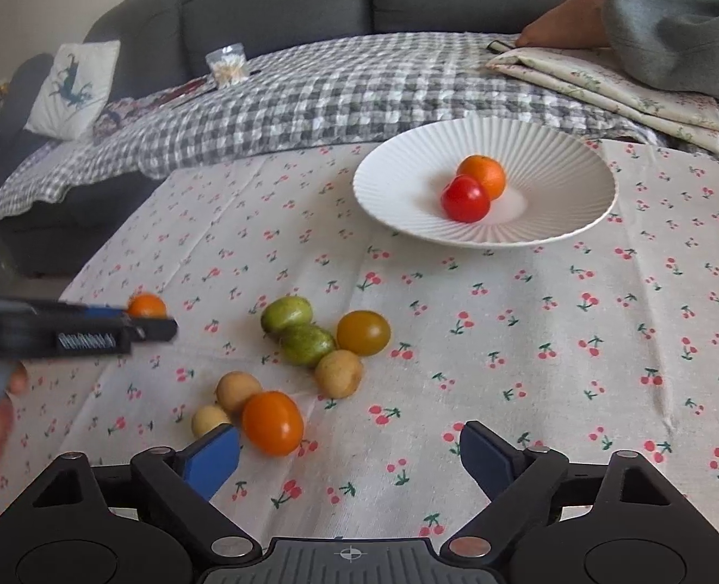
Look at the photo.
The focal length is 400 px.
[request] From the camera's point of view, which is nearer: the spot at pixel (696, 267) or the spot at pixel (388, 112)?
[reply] spot at pixel (696, 267)
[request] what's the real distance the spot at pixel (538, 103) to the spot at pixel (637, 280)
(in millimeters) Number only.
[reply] 258
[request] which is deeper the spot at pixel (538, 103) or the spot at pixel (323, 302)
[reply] spot at pixel (538, 103)
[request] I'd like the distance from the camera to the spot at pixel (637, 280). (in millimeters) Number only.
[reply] 240
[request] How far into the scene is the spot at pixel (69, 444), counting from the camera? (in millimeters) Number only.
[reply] 244
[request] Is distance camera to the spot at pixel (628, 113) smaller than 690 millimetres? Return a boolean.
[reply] true
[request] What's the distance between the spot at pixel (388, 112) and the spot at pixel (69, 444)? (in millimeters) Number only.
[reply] 470
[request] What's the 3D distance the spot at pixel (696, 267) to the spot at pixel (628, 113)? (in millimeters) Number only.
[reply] 222
